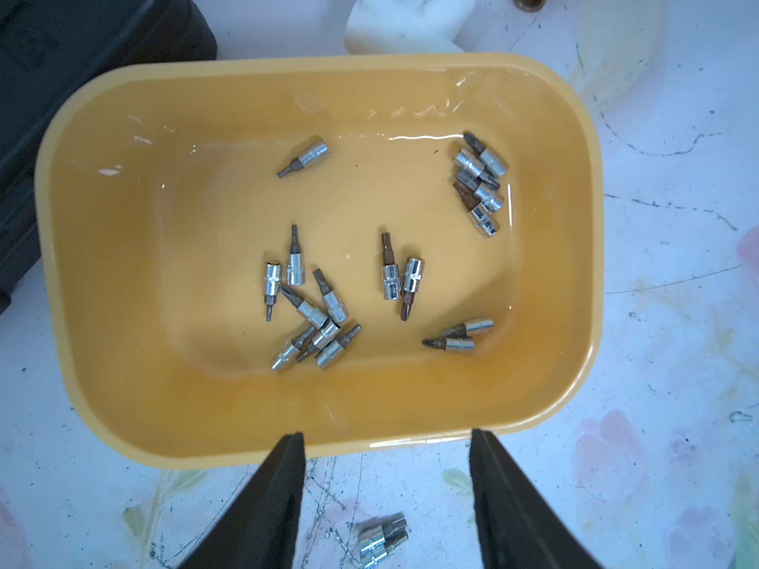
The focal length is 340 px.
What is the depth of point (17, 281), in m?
0.193
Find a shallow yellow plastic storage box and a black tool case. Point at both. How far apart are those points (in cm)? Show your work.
Shallow yellow plastic storage box: pixel (169, 211), depth ≈ 19.7 cm
Black tool case: pixel (17, 36), depth ≈ 13.3 cm
Gap in the image plane ≈ 6.0 cm
Depth gap = 19.7 − 13.3 = 6.4 cm
Straight-line distance = √(gap in the image plane² + depth gap²) = √(6.0² + 6.4²) = 8.8 cm
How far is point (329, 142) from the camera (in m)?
0.203
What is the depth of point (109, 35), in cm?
13.7
